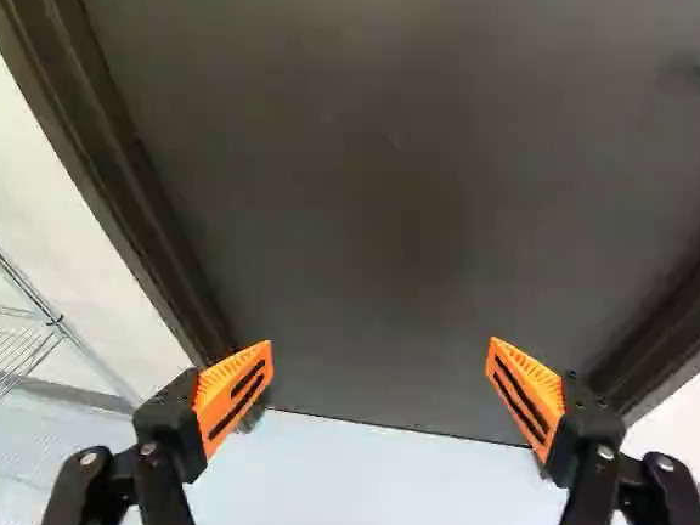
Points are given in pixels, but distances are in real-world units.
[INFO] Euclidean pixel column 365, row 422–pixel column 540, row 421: 948 mm
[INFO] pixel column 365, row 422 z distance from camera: 941 mm
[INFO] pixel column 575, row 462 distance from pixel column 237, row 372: 152 mm
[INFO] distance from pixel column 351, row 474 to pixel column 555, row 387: 917 mm
